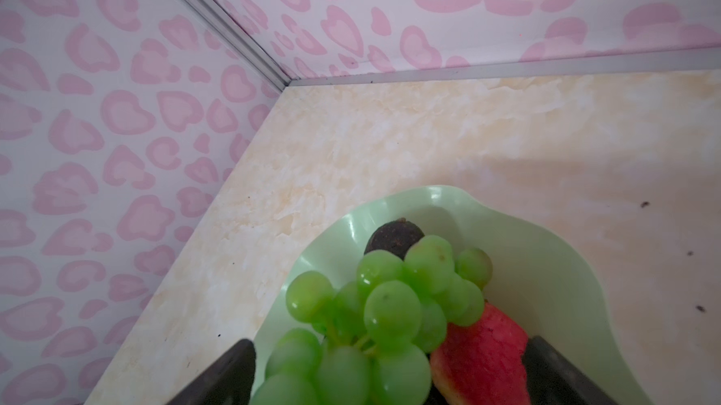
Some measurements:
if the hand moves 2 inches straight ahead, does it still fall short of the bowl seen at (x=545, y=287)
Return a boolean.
false

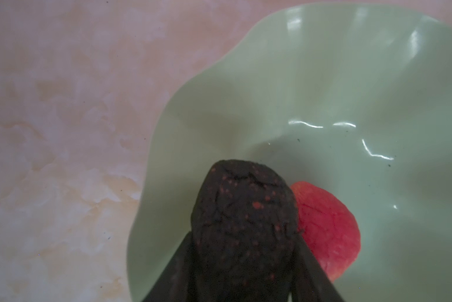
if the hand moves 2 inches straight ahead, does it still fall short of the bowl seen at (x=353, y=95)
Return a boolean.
true

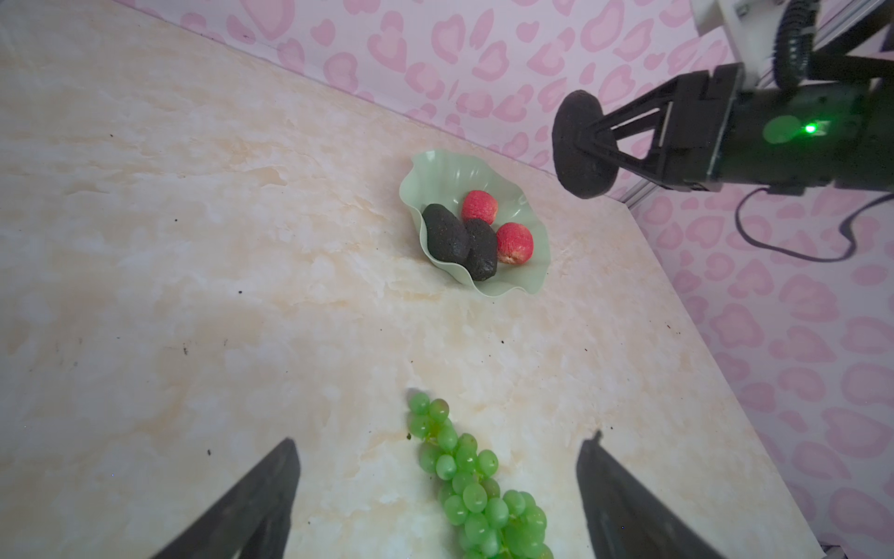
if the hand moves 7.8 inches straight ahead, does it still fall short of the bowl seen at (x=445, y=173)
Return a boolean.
true

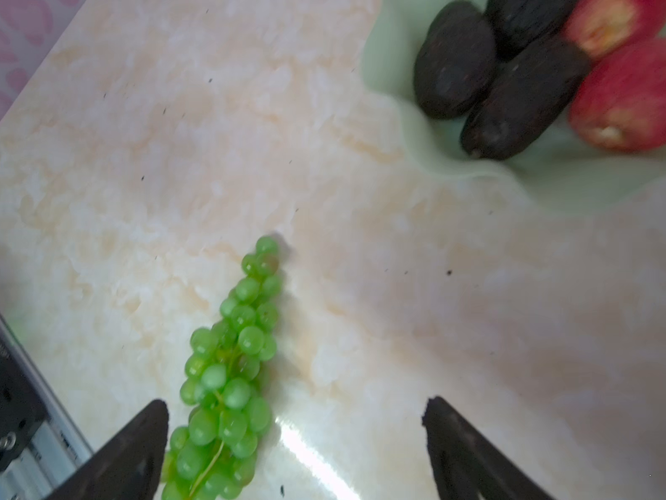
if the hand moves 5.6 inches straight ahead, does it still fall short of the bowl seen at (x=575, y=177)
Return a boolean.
false

